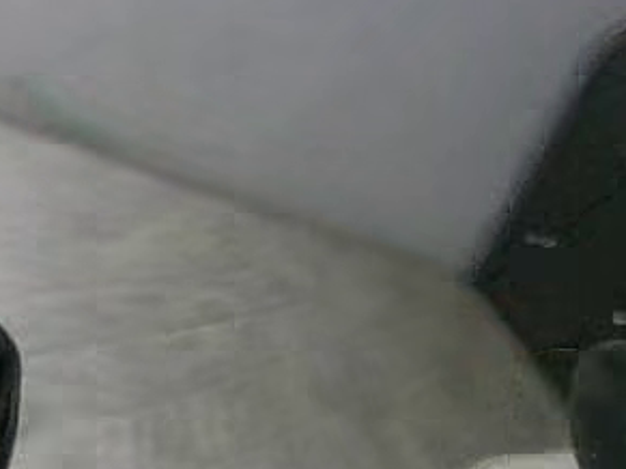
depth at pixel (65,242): 40.1 inches
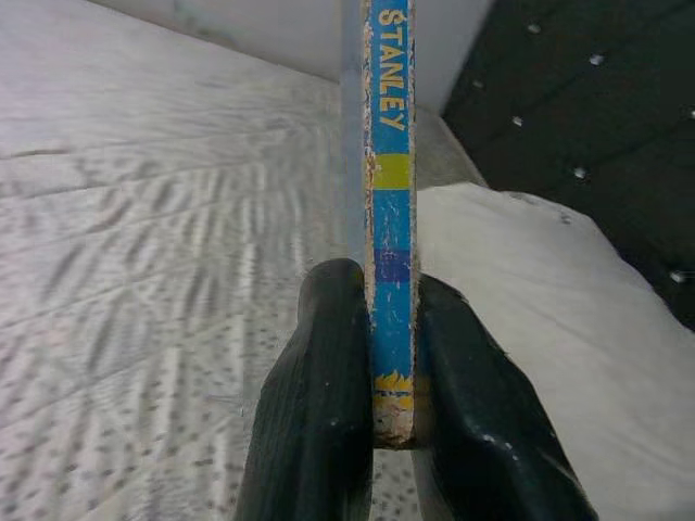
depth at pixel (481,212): 27.2 inches
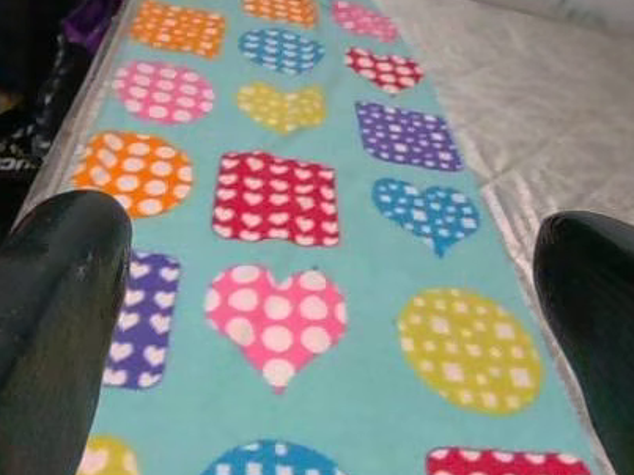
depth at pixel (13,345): 2.4 inches
